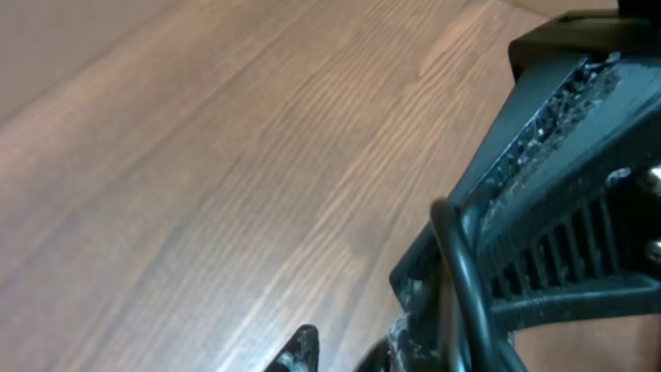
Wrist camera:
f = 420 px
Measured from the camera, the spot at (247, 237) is 43.9 centimetres away.
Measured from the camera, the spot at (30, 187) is 46.5 centimetres away.
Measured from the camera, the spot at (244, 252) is 42.9 centimetres away.
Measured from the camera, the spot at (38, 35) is 50.6 centimetres away.
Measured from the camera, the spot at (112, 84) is 55.5 centimetres away.
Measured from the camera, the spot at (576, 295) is 9.6 centimetres away.
